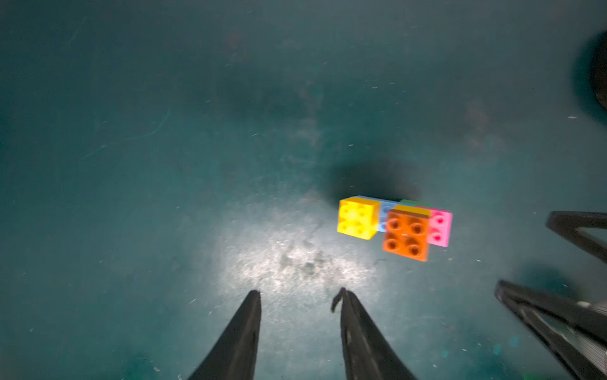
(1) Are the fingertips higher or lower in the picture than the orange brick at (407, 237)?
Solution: Lower.
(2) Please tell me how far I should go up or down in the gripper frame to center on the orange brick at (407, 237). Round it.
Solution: Down: 1 in.
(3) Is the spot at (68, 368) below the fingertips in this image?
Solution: Yes.
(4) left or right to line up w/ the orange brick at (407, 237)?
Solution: Right.
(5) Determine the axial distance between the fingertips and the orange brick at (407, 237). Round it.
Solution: 3 in.
